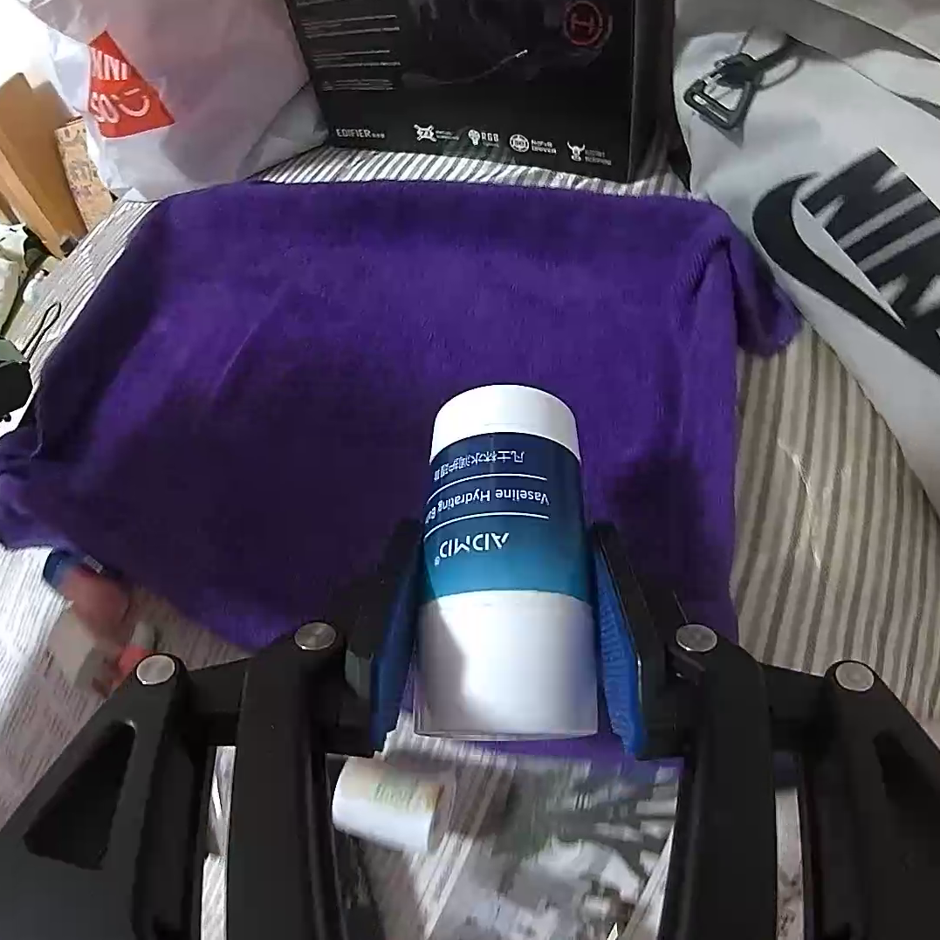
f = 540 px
Which is the more distant of the white tape roll at 380,804 and the striped bed cover? -> The striped bed cover.
Does the blue-and-white Vaseline tube have a width larger than 0.072m? Yes or no? -> No.
how far away is the blue-and-white Vaseline tube at 506,627 from the striped bed cover at 807,461
Give it in meters. -> 0.161m.
